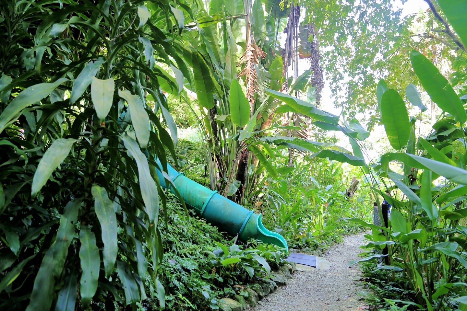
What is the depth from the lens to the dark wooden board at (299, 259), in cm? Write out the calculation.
Edges: (287, 257), (316, 263)
Real span across the line of sight: about 37.0 cm
Apparent span = sqrt((316 - 287)^2 + (263 - 257)^2) = 30 px
Focal length: about 290 px
Depth = focal length * real span / apparent span = 290 * 37.0 / 30 = 357.7 cm
